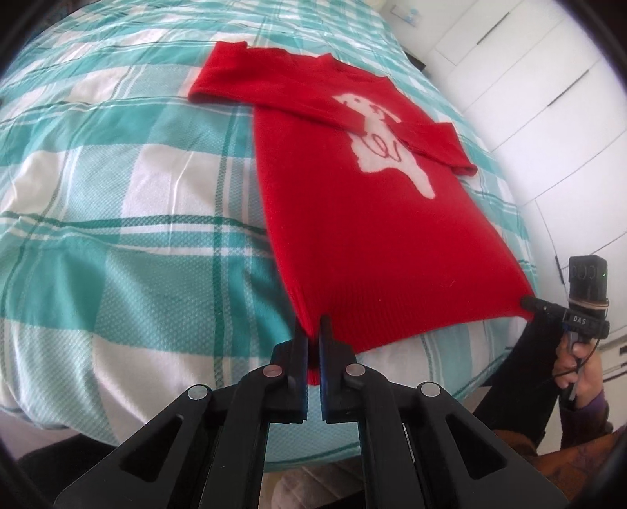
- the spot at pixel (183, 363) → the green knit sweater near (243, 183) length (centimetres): Not in frame.
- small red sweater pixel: (365, 219)
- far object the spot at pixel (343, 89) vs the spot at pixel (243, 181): spot at pixel (343, 89)
